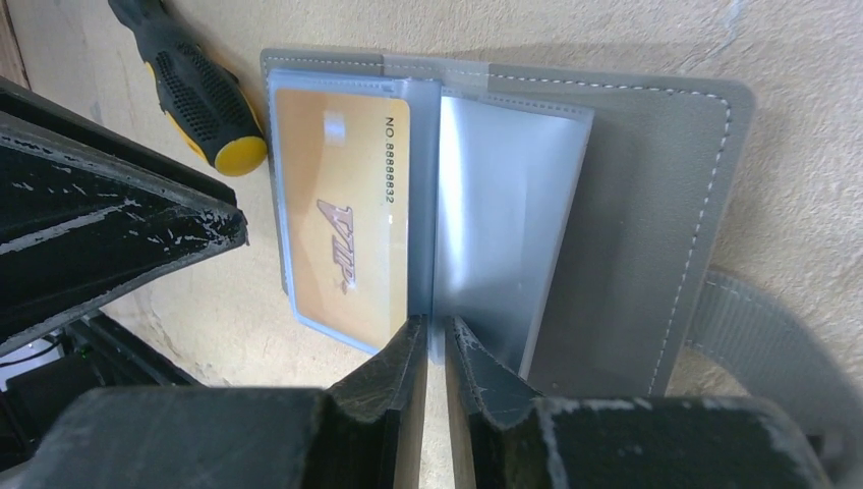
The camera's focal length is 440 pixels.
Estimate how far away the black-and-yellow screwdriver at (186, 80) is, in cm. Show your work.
Physical size ≈ 2.5 cm
Opposite edges: (159, 101), (212, 61)
Size in pixels = √((212 − 159)² + (101 − 61)²) = 66 px
Depth = focal length × physical size ÷ size in pixels = 440 × 2.5 ÷ 66 = 16.7 cm
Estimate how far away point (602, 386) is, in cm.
13.0
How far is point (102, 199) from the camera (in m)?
0.117
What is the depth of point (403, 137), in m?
0.122
